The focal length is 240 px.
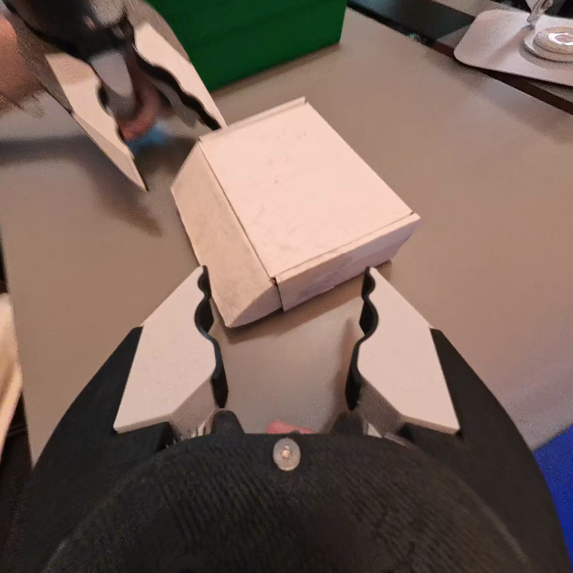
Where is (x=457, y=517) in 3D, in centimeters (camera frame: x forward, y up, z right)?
(4.2, -4.0, 3.0)

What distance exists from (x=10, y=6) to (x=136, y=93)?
0.082 m

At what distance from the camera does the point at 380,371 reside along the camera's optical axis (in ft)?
0.233

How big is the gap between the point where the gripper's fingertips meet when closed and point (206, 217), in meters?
0.086

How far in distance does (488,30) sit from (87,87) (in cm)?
51.5

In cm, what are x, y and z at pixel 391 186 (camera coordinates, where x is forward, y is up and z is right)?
(24.0, 10.0, 10.5)

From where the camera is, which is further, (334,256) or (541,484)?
(334,256)

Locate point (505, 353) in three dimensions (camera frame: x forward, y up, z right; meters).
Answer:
(0.168, -0.047, 0.153)

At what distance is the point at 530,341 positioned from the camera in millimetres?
170

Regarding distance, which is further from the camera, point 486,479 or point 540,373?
point 540,373

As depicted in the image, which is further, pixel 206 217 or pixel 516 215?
pixel 516 215

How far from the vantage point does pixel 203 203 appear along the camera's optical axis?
19.5 cm

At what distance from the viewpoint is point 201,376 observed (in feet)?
0.228

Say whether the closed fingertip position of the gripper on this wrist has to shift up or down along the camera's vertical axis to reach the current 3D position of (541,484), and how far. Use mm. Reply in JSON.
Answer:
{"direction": "down", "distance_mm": 55}

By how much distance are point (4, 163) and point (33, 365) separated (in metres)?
0.280

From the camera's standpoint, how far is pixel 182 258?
220 millimetres

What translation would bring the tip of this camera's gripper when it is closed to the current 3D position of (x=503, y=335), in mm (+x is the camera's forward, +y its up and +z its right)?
(20, -50, 156)

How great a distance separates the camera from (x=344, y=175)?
0.177 meters

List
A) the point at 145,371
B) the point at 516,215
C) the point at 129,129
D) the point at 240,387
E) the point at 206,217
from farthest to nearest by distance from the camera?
the point at 129,129
the point at 516,215
the point at 206,217
the point at 240,387
the point at 145,371

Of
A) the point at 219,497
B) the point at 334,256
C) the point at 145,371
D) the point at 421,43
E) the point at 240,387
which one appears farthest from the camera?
the point at 421,43

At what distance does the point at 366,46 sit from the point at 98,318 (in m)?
0.494

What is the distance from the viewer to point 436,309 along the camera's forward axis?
0.606 ft

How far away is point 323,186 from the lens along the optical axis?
0.569 ft

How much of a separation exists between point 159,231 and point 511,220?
32.5cm

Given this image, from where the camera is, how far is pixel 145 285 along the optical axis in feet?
0.691

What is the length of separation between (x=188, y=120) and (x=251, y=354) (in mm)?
239

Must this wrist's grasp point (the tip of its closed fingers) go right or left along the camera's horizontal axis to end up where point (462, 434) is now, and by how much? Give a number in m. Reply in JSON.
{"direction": "right", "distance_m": 0.042}
